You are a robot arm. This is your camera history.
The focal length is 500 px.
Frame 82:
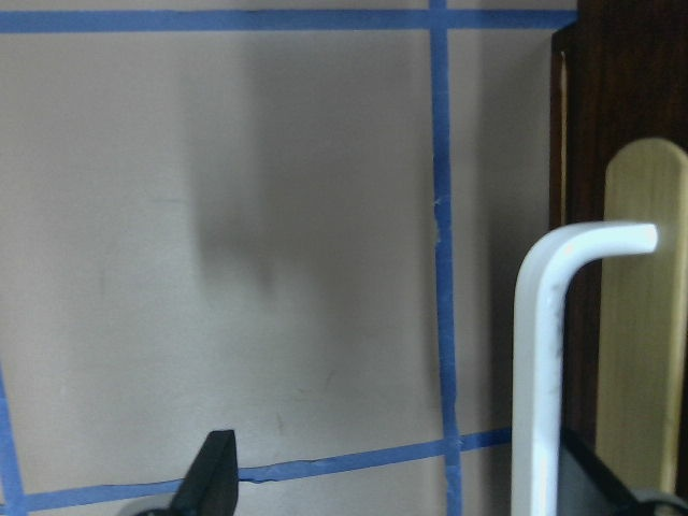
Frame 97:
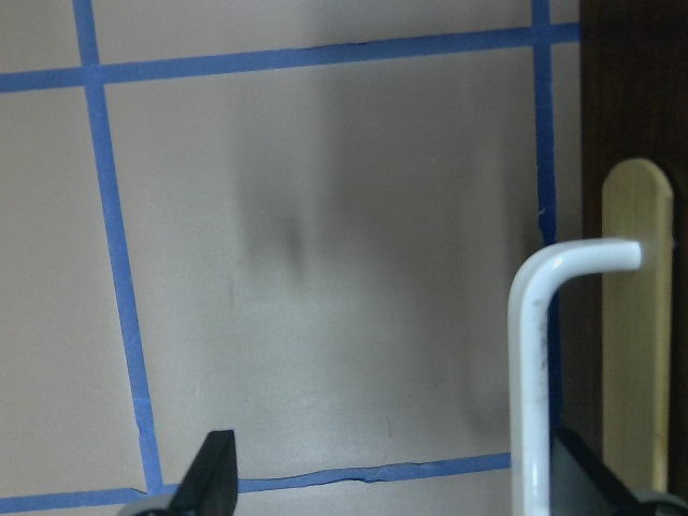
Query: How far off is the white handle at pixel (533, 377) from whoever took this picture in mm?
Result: It's 173 millimeters away.
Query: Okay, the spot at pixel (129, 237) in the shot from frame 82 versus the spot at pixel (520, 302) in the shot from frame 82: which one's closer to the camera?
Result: That would be the spot at pixel (520, 302) in the shot from frame 82.
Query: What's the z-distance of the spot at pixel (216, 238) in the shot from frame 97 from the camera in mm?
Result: Its depth is about 278 millimeters.
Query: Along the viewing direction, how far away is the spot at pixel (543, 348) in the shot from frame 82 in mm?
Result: Maybe 151 millimeters.
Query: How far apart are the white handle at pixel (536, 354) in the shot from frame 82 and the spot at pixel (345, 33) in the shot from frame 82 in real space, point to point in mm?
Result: Roughly 187 millimeters in a straight line.
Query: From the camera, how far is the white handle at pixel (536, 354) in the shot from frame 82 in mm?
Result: I'd estimate 152 millimeters.
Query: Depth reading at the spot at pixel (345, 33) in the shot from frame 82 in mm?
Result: Roughly 255 millimeters from the viewpoint.
